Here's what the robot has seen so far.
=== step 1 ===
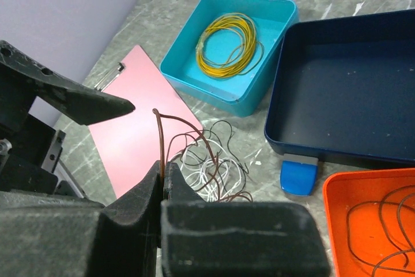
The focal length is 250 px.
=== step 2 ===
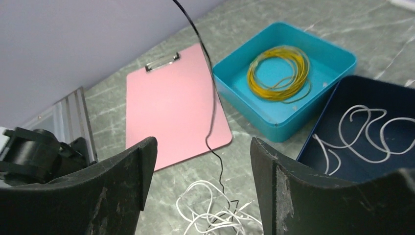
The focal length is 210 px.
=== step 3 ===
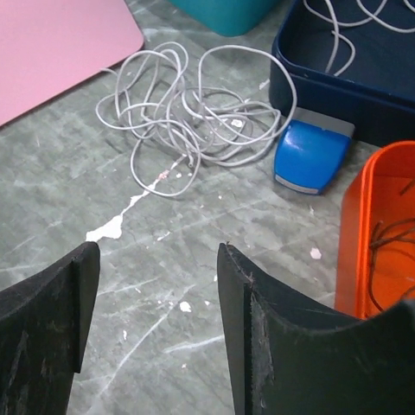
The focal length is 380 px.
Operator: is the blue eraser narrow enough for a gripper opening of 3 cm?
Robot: No.
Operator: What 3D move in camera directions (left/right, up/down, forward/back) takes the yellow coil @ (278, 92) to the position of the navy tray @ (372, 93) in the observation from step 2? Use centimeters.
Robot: 11.9 cm right, 0.9 cm down, 7.4 cm back.
